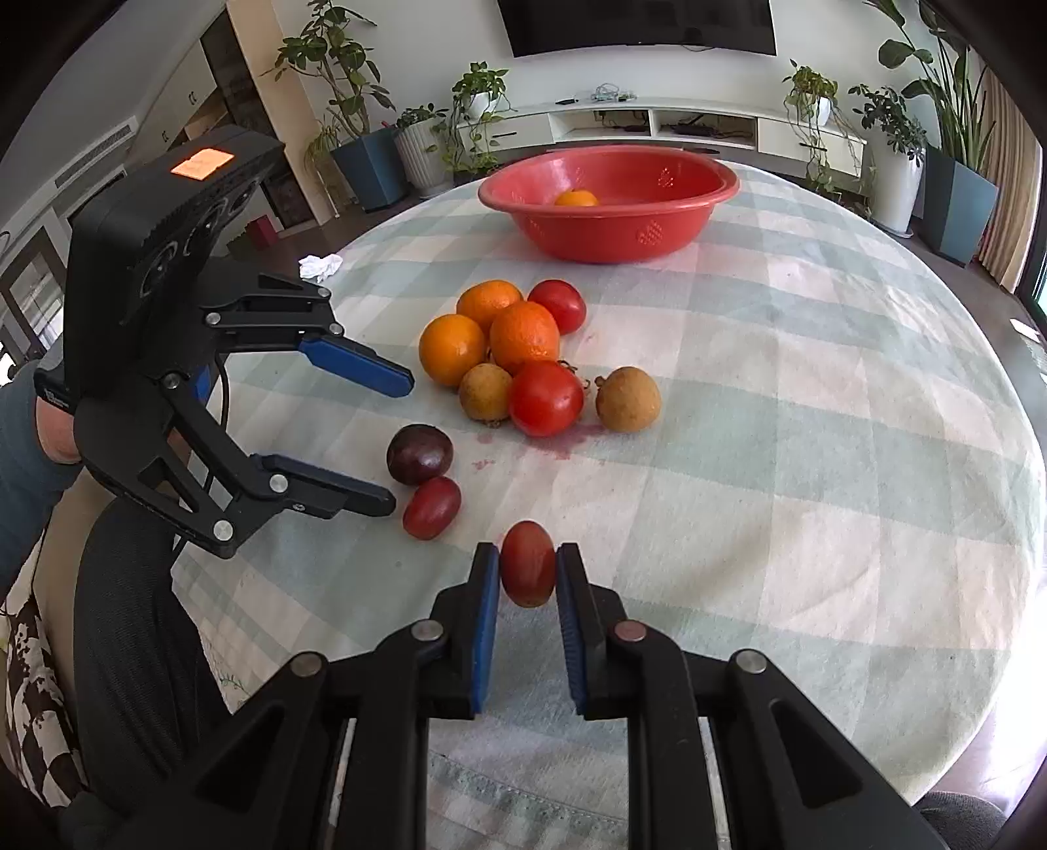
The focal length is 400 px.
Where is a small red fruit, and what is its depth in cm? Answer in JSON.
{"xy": [527, 571], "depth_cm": 11.7}
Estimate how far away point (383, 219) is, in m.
2.021
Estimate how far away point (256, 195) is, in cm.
231.5
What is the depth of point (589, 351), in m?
0.206
